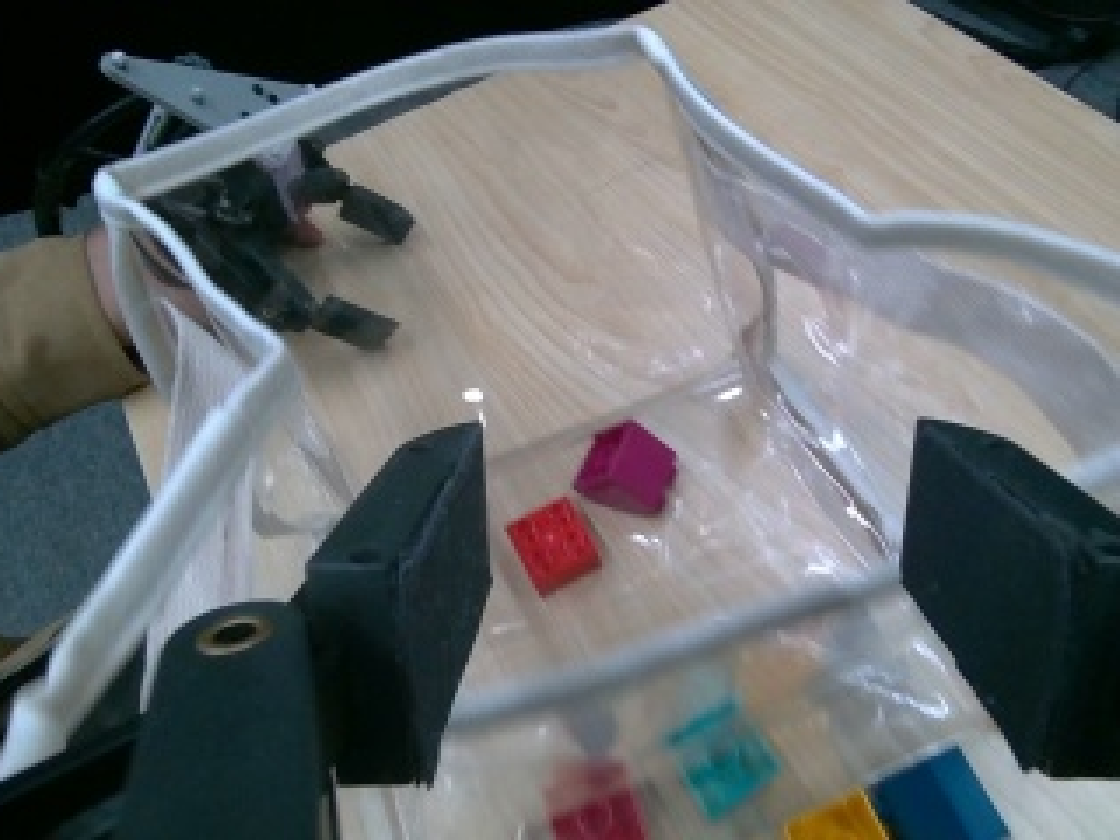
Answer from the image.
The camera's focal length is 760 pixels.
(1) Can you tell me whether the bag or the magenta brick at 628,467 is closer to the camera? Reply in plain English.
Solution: Should be the magenta brick.
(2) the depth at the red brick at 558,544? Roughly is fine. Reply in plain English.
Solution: The red brick at 558,544 sits about 0.33 m away.
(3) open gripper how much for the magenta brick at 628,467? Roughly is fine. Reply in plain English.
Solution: 0.04 m, roughly.
